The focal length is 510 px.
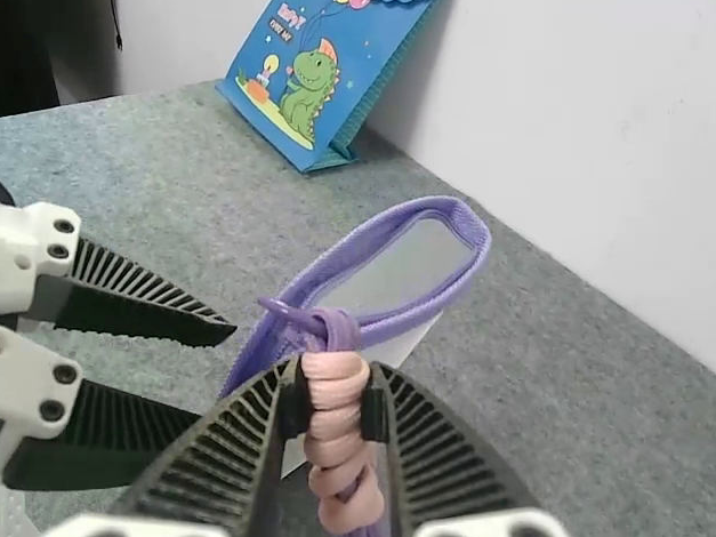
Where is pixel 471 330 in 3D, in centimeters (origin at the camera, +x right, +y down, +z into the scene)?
(10.2, 5.6, 45.9)

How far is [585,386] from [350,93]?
0.377m

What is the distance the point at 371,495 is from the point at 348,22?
1.770ft

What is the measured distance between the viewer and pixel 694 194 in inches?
17.21

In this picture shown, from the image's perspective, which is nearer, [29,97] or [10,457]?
[10,457]

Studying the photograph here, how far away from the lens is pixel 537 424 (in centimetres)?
39.8

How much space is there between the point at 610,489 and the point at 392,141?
467 millimetres

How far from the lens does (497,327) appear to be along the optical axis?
0.467 metres

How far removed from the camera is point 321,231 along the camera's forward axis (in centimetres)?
52.3

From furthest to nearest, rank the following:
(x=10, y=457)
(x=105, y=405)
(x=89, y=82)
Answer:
(x=89, y=82), (x=105, y=405), (x=10, y=457)

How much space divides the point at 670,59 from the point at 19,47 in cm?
124.9

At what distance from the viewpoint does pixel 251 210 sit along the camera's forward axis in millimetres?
530

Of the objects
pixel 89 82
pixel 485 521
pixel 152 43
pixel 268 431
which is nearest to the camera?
pixel 485 521

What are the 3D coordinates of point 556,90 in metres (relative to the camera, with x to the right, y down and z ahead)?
(0.191, -0.171, 0.493)

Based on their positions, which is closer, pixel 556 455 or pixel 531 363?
pixel 556 455

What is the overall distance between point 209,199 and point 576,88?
1.222ft

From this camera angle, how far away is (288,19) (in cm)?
61.1

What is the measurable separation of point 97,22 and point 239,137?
881 millimetres

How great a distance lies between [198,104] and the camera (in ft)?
2.171

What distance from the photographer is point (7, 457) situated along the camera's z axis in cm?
13.0

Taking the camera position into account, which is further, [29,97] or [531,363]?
[29,97]

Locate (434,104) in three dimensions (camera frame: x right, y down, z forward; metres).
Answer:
(0.090, -0.192, 0.603)

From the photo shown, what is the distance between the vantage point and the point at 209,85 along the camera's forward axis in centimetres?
70.2
